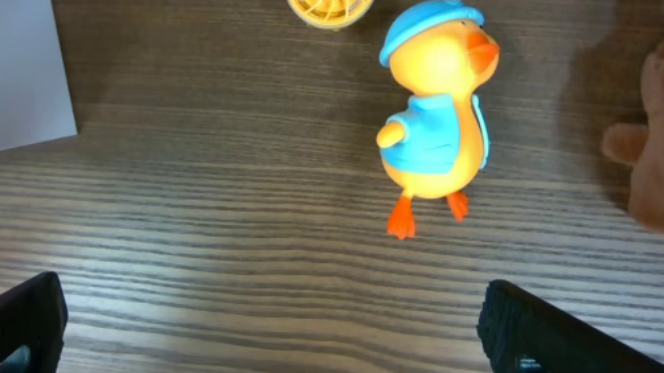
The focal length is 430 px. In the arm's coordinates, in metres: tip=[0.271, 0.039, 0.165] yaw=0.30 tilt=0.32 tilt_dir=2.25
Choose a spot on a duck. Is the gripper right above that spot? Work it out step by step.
Duck: pixel (438, 54)
Going straight down, the gripper lands at: (316, 155)
Gap right in the picture ≈ 0.060 m
Gap up in the picture ≈ 0.060 m
Picture right, in the arm's axes = (cos(yaw), sin(yaw)) = (cos(0.30), sin(0.30)) = (0.955, 0.296)
Picture up, in the arm's axes = (-sin(yaw), cos(yaw)) = (-0.296, 0.955)
Move = gap right × picture right + gap up × picture up = 0.060 × (0.955, 0.296) + 0.060 × (-0.296, 0.955) = (0.040, 0.075) m
Target = tip + move = (0.271, 0.039) + (0.040, 0.075) = (0.311, 0.114) m
Distance to move = √(0.040² + 0.075²) = 0.085 m
Lined up (within 0.02 m)? 0.085 ≥ 0.02, so no
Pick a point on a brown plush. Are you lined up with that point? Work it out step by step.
Brown plush: pixel (662, 147)
Going straight down, the gripper lands at: (316, 155)
Gap right in the picture ≈ 0.170 m
Gap up in the picture ≈ 0.016 m
Picture right, in the arm's axes = (cos(yaw), sin(yaw)) = (cos(0.30), sin(0.30)) = (0.955, 0.296)
Picture up, in the arm's axes = (-sin(yaw), cos(yaw)) = (-0.296, 0.955)
Move = gap right × picture right + gap up × picture up = 0.170 × (0.955, 0.296) + 0.016 × (-0.296, 0.955) = (0.158, 0.066) m
Target = tip + move = (0.271, 0.039) + (0.158, 0.066) = (0.429, 0.105) m
Distance to move = √(0.158² + 0.066²) = 0.171 m
Lined up (within 0.02 m)? 0.171 ≥ 0.02, so no
